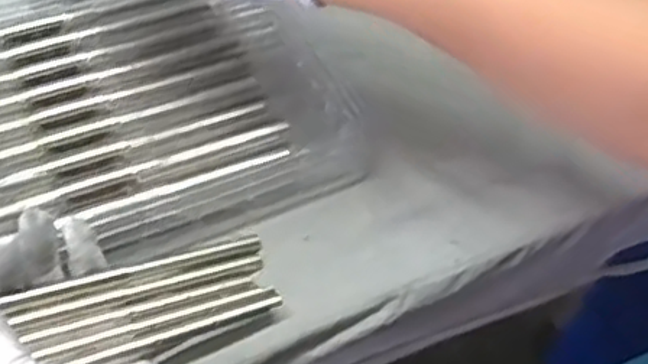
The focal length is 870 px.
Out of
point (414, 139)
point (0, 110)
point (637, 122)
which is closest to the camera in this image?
point (637, 122)

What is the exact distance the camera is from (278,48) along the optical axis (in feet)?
1.624

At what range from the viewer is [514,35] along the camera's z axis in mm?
402

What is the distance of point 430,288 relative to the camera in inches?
17.33

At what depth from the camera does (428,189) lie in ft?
1.565

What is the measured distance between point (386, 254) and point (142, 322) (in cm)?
13.0

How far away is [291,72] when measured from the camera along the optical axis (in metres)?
0.488

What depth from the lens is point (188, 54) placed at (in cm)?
48.6

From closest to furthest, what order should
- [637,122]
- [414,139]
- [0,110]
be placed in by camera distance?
[637,122]
[0,110]
[414,139]

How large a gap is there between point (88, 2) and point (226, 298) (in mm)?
208

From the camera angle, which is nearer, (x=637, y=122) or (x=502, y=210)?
(x=637, y=122)

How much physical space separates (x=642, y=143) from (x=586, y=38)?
56 mm

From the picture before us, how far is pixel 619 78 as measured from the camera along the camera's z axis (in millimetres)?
393

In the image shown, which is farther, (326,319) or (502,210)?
(502,210)

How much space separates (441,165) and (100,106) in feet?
0.620

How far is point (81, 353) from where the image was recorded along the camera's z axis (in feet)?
1.221

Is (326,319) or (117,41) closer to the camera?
(326,319)

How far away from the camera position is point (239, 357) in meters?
0.417

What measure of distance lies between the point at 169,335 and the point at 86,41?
0.187 metres

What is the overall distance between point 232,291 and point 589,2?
21.2 cm

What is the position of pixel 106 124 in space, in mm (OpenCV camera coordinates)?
(-115, -30, 452)

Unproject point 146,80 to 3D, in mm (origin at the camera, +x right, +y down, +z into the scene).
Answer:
(-97, -56, 471)

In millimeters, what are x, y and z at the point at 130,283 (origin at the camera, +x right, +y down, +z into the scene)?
(-92, 49, 410)
